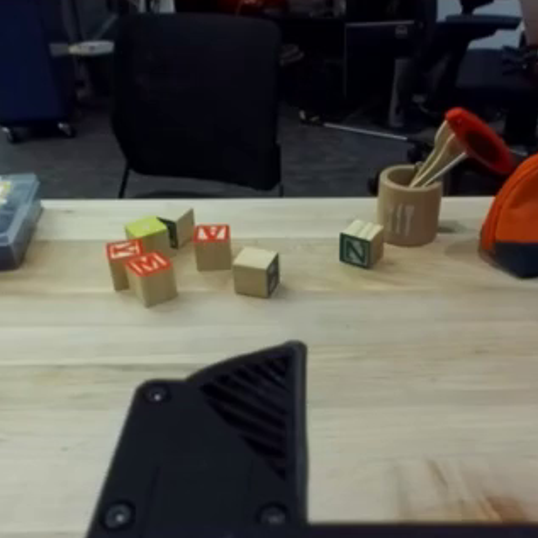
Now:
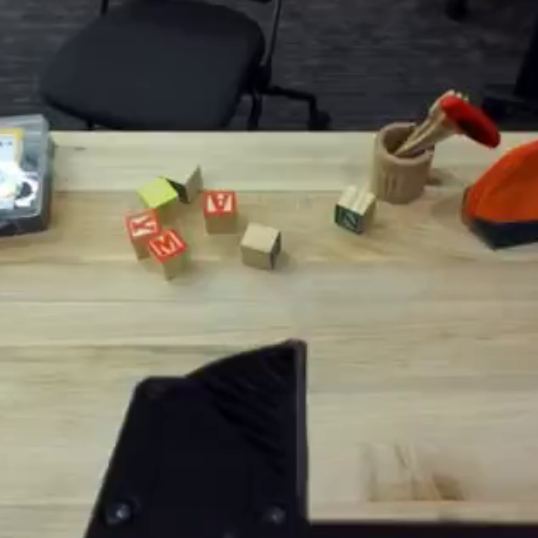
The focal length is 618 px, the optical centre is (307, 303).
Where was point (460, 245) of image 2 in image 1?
[482, 276]
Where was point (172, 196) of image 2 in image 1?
[160, 228]
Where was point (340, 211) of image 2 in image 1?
[345, 241]
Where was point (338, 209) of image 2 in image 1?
[343, 240]
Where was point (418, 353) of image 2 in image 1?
[448, 369]
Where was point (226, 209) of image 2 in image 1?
[219, 237]
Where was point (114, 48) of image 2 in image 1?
hidden
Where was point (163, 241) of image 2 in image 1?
[145, 261]
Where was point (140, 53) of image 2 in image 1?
hidden
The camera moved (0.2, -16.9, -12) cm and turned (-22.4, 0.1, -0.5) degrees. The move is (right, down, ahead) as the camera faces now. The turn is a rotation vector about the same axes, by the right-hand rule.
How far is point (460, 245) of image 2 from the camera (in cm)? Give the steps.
In image 1: (482, 276)
Lens distortion: small
Without the rotation = (482, 276) rotated by (22.4, -0.1, 0.5) degrees = (500, 18)
Parallax in y = 18 − 245 = -227 px
Pixels from centre = 18 − 303 = -285 px
Depth = (focal length × move down − pixels from centre × move ahead) ÷ parallax = (618 × (-16.9) − (-285) × (-12)) ÷ (-227) = (-10444.2 − 3420) ÷ (-227) = -13864.2 ÷ (-227) = 61.1 cm
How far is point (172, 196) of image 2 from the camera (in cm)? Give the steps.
In image 1: (160, 228)
Lens distortion: small
Without the rotation = (160, 228) rotated by (22.4, -0.1, 0.5) degrees = (140, -46)
Parallax in y = -46 − 196 = -242 px
Pixels from centre = -46 − 303 = -349 px
Depth = (focal length × move down − pixels from centre × move ahead) ÷ parallax = (618 × (-16.9) − (-349) × (-12)) ÷ (-242) = (-10444.2 − 4188) ÷ (-242) = -14632.2 ÷ (-242) = 60.5 cm
